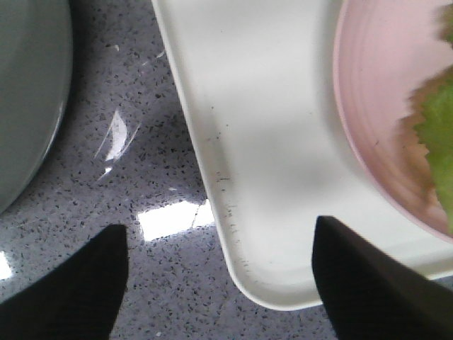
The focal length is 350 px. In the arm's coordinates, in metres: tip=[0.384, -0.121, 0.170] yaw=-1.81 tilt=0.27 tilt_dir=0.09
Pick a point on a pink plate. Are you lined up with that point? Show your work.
Pink plate: pixel (392, 58)
Where the gripper would land: (228, 186)
Gap right in the picture ~ 0.092 m
Gap up in the picture ~ 0.077 m
Picture right, in the arm's axes = (cos(yaw), sin(yaw)) = (cos(-1.81), sin(-1.81)) = (-0.237, -0.972)
Picture up, in the arm's axes = (-sin(yaw), cos(yaw)) = (0.972, -0.237)
Move = gap right * picture right + gap up * picture up = 0.092 * (-0.237, -0.972) + 0.077 * (0.972, -0.237) = (0.053, -0.108) m
Target = tip + move = (0.384, -0.121) + (0.053, -0.108) = (0.437, -0.229) m
Distance to move = sqrt(0.053**2 + (-0.108)**2) = 0.120 m
Lined up (within 0.02 m)? 0.120 >= 0.02, so no
